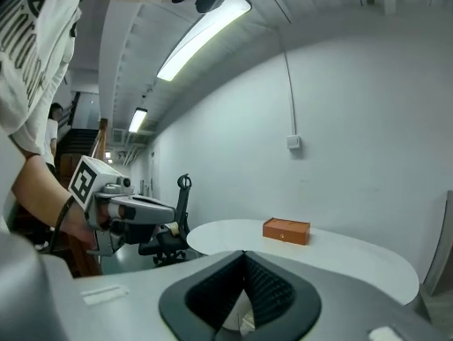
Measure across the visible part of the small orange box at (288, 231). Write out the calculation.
Actual size ≈ 25.6 cm
Edges: (262, 228), (309, 234)
Apparent size = √((309 − 262)² + (234 − 228)²) = 47 px
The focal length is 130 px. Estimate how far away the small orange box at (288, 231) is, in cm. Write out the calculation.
Depth = focal length × actual size / apparent size = 130 × 25.6 / 47 = 70.8 cm
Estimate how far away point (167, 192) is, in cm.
252.3
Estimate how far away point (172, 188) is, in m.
2.339
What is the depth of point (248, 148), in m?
1.145
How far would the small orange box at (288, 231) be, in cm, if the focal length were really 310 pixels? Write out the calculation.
Depth = focal length × actual size / apparent size = 310 × 25.6 / 47 = 168.9 cm
